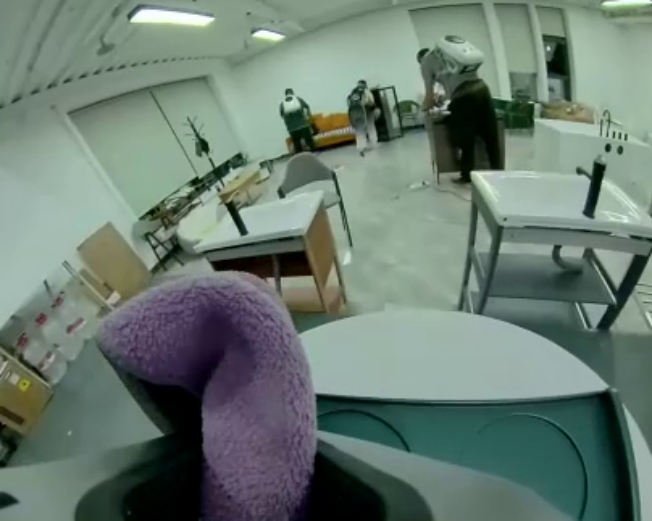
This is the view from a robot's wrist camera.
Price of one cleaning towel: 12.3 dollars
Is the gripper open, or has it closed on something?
It looks closed on the fuzzy purple cloth.
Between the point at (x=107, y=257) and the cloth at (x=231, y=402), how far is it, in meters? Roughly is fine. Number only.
3.4
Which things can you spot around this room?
There is a fuzzy purple cloth, a teal tray on a round white table, sinks with black faucets, a grey chair, an orange sofa, cardboard boxes and a few people.
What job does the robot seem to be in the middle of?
Handling a purple cloth
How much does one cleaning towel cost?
One cleaning towel costs 12.3 dollars.
